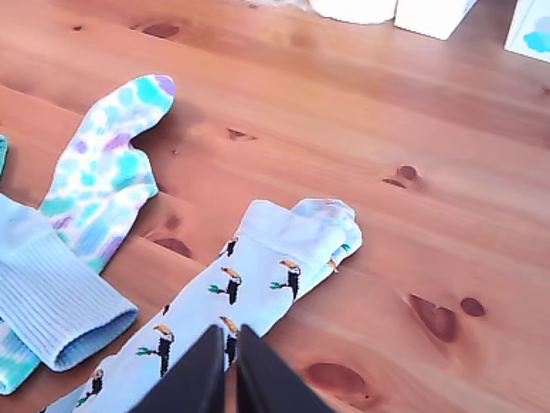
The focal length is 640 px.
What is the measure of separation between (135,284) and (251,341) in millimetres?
332

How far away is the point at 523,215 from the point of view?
0.485 metres

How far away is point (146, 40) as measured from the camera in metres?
0.657

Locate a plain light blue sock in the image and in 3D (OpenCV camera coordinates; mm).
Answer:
[27, 280], at (-166, 50, 420)

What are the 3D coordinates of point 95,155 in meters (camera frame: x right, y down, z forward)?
(-0.139, -0.040, 0.490)

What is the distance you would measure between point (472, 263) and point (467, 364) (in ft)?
0.265

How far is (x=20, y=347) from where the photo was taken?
0.391 metres

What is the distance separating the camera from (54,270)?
16.94 inches

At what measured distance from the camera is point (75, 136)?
0.508m

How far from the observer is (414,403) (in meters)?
0.380

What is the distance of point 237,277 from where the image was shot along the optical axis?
411 millimetres

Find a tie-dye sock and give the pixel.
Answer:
(97, 186)

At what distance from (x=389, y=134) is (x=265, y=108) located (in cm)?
11.0

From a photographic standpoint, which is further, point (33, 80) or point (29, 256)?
point (33, 80)

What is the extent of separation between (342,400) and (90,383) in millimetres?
146

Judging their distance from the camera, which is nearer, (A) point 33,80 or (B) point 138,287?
(B) point 138,287

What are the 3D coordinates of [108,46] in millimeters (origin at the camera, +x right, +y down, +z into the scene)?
(-171, -165, 648)

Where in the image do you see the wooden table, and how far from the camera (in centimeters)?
(435,149), 53.5 centimeters

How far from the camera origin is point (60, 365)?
382mm

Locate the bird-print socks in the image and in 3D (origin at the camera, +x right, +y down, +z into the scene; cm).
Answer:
(254, 285), at (-1.3, 5.1, 40.7)

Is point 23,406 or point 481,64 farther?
point 481,64
